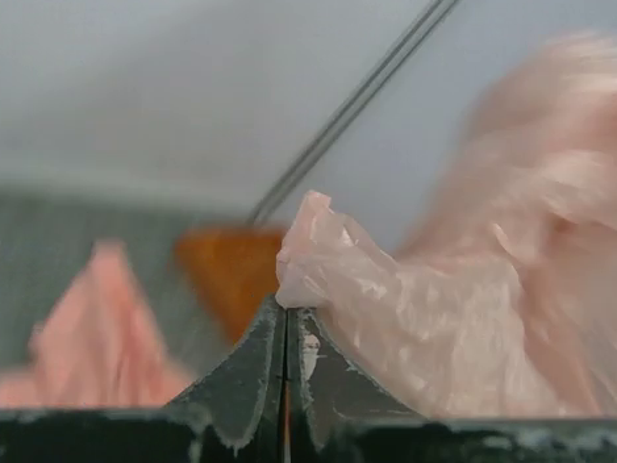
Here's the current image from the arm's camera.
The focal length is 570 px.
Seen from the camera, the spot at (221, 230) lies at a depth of 40.6 inches.
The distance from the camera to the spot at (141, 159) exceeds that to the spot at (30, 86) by 7.7 inches.
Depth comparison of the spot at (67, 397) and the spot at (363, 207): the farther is the spot at (363, 207).
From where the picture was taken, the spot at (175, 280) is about 33.4 inches away.
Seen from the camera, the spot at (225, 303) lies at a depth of 32.1 inches.
